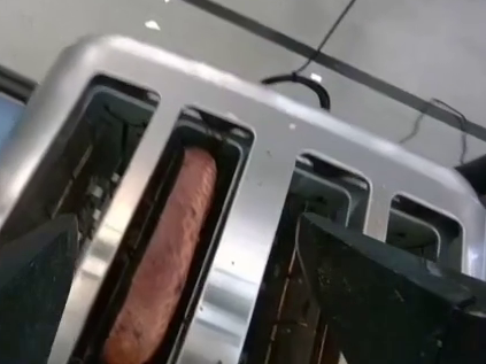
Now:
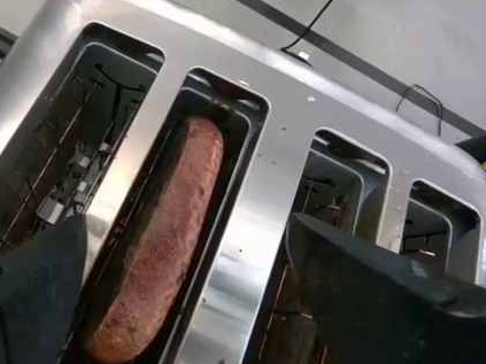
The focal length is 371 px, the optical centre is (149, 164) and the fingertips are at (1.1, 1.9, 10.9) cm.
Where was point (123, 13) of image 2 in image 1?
[125, 63]
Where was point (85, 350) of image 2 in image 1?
[101, 358]
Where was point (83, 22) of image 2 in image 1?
[90, 73]
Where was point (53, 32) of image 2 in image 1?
[64, 83]
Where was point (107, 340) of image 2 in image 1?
[117, 345]
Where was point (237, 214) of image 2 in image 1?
[228, 231]
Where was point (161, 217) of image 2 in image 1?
[158, 235]
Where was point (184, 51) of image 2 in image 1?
[177, 91]
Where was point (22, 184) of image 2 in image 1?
[42, 215]
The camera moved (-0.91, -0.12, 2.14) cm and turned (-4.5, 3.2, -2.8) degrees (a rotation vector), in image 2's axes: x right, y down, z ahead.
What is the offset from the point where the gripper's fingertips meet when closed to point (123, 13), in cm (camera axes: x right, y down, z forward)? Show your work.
Same point in image 1: (125, 63)
Lens distortion: small
Without the rotation = (125, 63) rotated by (4.5, -3.2, 2.8) degrees = (109, 29)
Parallax in y = 29 - 13 = 16 px
Pixels from centre = 29 - 164 = -135 px
Depth = (focal length * move down - pixels from centre * move ahead) / parallax = (371 * (-0.12) - (-135) * 2.14) / 16 = (-44.52 - (-288.9)) / 16 = 244.38 / 16 = 15.3 cm
Right of the camera = (x - centre x) * depth / focal length = (123 - 149) * 15.3 / 371 = -1.1 cm
Down from the camera = (y - centre y) * depth / focal length = (13 - 164) * 15.3 / 371 = -6.2 cm
From the fingertips = (right, down, depth) - fingertips = (-1.1, -6.2, 15.3) - (1.1, 1.9, 10.9) = (-2.2, -8.1, 4.4) cm
If I closed now, would that point be between the fingertips? no
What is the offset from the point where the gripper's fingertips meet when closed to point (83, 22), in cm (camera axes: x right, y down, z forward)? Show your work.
Same point in image 1: (90, 73)
Lens distortion: small
Without the rotation = (90, 73) rotated by (4.5, -3.2, 2.8) degrees = (72, 37)
Parallax in y = 37 - 22 = 15 px
Pixels from centre = 37 - 164 = -127 px
Depth = (focal length * move down - pixels from centre * move ahead) / parallax = (371 * (-0.12) - (-127) * 2.14) / 15 = (-44.52 - (-271.78)) / 15 = 227.26 / 15 = 15.2 cm
Right of the camera = (x - centre x) * depth / focal length = (83 - 149) * 15.2 / 371 = -2.7 cm
Down from the camera = (y - centre y) * depth / focal length = (22 - 164) * 15.2 / 371 = -5.8 cm
From the fingertips = (right, down, depth) - fingertips = (-2.7, -5.8, 15.2) - (1.1, 1.9, 10.9) = (-3.8, -7.7, 4.3) cm
If I closed now, would that point be between the fingertips? no
